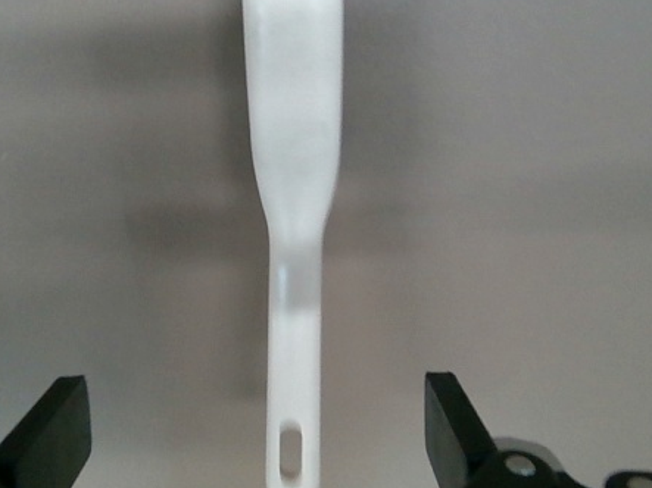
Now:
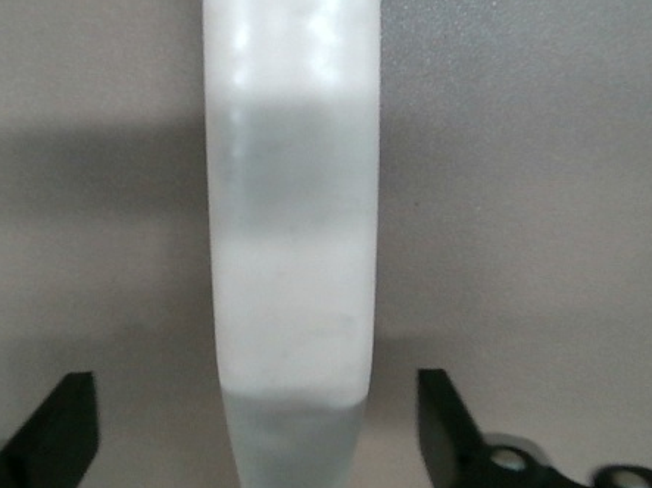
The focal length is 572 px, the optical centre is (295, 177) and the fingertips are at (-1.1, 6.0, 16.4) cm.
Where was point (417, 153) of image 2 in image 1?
[378, 32]
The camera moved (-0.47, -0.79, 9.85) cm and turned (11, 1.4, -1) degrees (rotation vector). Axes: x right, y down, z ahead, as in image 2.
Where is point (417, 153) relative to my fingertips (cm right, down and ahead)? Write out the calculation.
In image 1: (378, 32)
Lens distortion: small
Corrected for the turn = (378, 32) rotated by (-11, -1.4, 1) degrees = (363, 146)
Parallax in x = 363 - 417 = -54 px
Pixels from centre = 363 - 295 = 68 px
Depth = (focal length × move right - pixels from centre × move ahead) / parallax = (572 × (-0.47) - 68 × 9.85) / (-54) = (-268.84 - 669.8) / (-54) = -938.64 / (-54) = 17.4 cm
Right of the camera = (x - centre x) × depth / focal length = (417 - 295) × 17.4 / 572 = 3.7 cm
Down from the camera = (y - centre y) × depth / focal length = (153 - 177) × 17.4 / 572 = -0.7 cm
Offset = (right, down, depth) - fingertips = (3.7, -0.7, 17.4) - (-1.1, 6.0, 16.4) = (4.8, -6.7, 1.0) cm
Between the fingers? no
